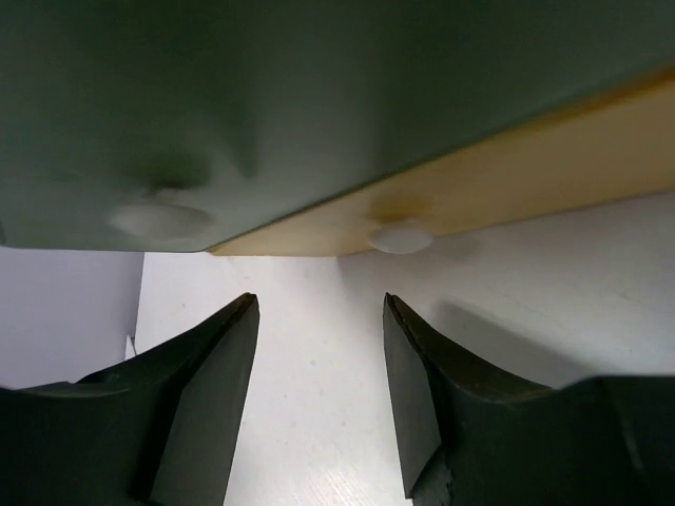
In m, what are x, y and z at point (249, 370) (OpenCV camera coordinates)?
(-0.029, 0.036, 0.135)

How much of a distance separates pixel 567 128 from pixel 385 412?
15.7 centimetres

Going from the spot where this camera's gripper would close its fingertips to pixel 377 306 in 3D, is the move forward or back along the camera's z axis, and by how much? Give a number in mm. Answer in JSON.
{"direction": "forward", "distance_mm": 51}

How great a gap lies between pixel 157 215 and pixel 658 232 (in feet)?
0.42

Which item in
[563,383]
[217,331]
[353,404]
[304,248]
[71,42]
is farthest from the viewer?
[353,404]

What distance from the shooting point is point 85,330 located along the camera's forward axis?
72.1 centimetres

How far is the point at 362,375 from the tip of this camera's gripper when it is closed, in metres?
0.07

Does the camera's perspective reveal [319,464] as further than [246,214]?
Yes

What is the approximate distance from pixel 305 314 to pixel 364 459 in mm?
89

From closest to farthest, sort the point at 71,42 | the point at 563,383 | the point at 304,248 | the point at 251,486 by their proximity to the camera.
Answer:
the point at 71,42 → the point at 563,383 → the point at 304,248 → the point at 251,486

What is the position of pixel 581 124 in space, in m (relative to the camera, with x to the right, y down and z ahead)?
(0.040, -0.022, 0.068)

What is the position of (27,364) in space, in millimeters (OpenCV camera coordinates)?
(-526, 178, 693)

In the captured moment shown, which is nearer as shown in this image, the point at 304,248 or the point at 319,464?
the point at 304,248

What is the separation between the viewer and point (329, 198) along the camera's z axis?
0.10 m

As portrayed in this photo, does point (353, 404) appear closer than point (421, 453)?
No

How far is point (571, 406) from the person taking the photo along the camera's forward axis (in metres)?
0.04

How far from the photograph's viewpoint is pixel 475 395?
62 mm

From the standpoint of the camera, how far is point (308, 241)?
0.524 feet

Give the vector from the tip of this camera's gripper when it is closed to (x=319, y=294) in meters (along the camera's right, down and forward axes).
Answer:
(-0.005, 0.004, 0.094)

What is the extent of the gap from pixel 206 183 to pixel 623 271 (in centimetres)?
11.3

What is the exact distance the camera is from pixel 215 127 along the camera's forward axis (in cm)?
6.5

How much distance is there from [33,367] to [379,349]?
0.75 metres

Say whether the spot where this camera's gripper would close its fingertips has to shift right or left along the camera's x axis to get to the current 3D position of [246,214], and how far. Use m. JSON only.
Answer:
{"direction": "left", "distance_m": 0.019}

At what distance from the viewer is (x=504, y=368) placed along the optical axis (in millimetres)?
144

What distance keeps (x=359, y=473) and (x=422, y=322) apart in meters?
0.13

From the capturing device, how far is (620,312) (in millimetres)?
115

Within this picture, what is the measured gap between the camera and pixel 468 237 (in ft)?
0.52
